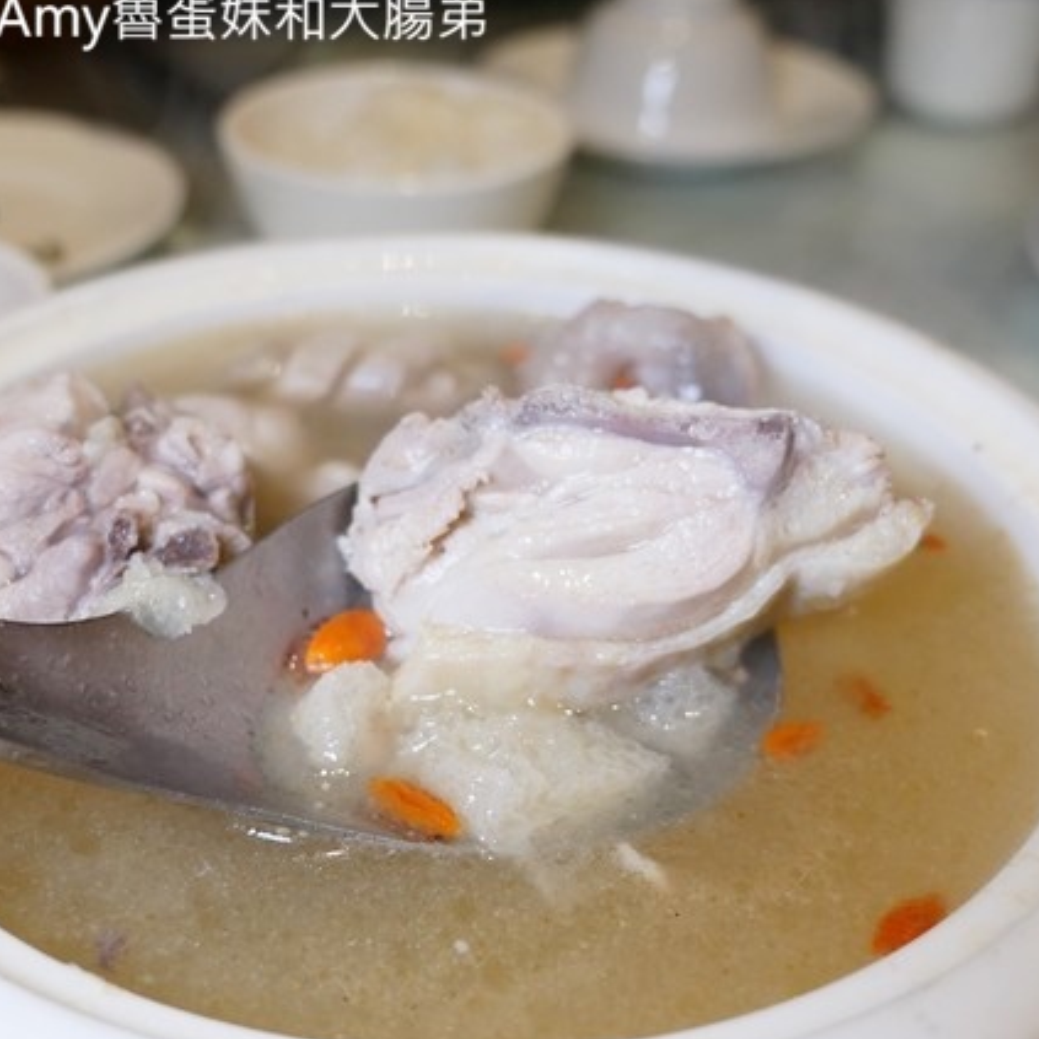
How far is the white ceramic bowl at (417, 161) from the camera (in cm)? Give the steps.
Endpoints: (220, 154), (574, 141)
Physical span: about 11.9 cm
Apparent span = sqrt((574 - 220)^2 + (154 - 141)^2) = 354 px
Focal length: about 1360 px
Depth = focal length * physical span / apparent span = 1360 * 11.9 / 354 = 45.7 cm
